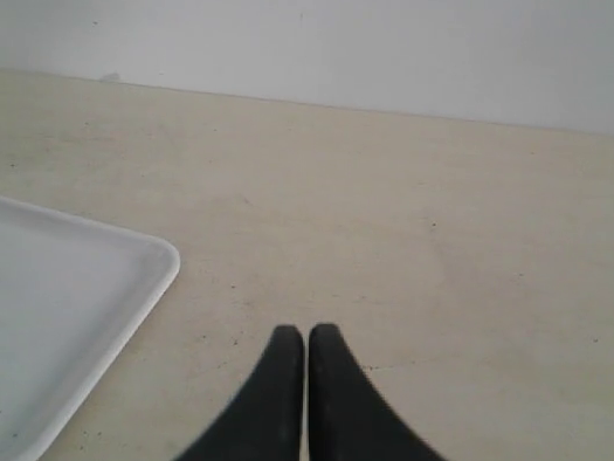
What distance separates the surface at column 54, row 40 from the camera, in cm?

64.3 cm

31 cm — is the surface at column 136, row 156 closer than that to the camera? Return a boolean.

false

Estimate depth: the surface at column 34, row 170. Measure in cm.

49.8 cm

